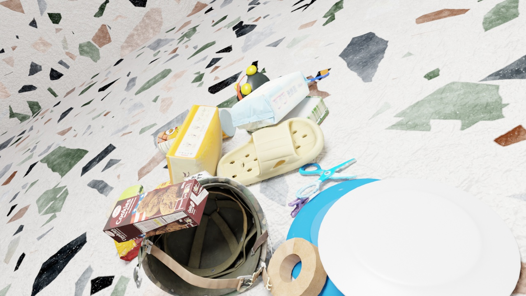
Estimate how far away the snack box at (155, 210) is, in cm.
50.3
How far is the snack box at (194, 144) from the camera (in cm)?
85.5
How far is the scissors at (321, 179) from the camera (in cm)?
71.1
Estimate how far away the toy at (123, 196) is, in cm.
97.9
